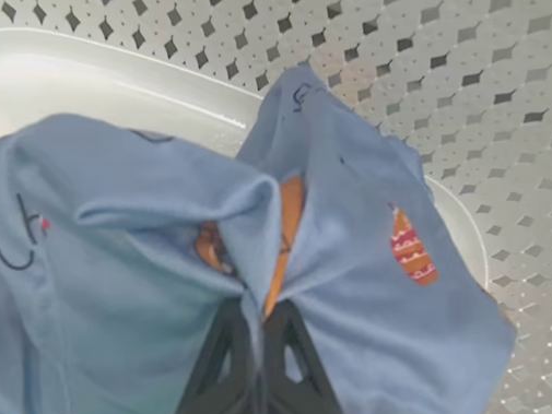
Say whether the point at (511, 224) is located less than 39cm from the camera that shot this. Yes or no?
Yes.
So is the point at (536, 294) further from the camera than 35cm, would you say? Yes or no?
No.
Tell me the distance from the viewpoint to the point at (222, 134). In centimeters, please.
21.4cm.
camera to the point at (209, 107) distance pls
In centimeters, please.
21.2cm.
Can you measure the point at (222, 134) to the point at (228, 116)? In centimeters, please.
0.8cm.
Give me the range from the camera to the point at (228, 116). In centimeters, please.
21.3cm.
